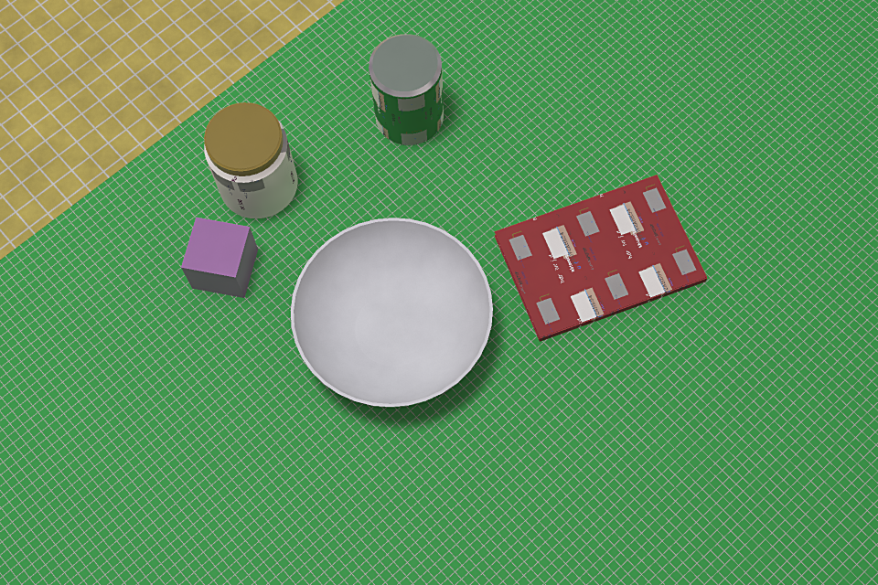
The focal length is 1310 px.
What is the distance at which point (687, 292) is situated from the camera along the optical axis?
133.7 cm

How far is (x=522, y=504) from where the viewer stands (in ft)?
4.131

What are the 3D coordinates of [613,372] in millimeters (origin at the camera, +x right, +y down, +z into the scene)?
(174, 80, 1306)

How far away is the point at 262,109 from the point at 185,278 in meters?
0.197

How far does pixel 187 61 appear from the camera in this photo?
88.45 inches

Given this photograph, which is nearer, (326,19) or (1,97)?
(326,19)

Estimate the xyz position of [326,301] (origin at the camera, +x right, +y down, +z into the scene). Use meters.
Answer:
(-0.114, 0.009, 1.321)

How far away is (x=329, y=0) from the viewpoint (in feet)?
7.502

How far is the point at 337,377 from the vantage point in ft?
4.209

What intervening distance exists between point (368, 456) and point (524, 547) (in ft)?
0.577

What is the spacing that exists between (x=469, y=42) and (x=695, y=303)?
0.387 meters

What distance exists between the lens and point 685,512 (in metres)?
1.253

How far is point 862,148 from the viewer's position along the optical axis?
1393mm

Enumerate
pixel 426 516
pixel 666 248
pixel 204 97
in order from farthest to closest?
pixel 204 97 > pixel 666 248 > pixel 426 516

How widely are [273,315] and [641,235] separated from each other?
389mm

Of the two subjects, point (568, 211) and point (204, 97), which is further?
point (204, 97)

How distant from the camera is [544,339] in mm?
1319

